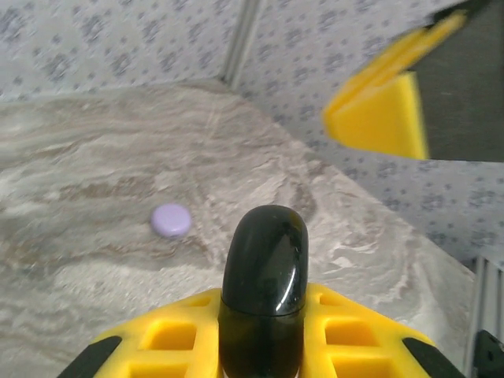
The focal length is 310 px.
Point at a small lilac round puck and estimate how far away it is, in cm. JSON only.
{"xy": [170, 220], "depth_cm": 38.4}
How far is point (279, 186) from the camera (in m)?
0.552
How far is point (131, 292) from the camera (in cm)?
32.1
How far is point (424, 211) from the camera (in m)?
0.669
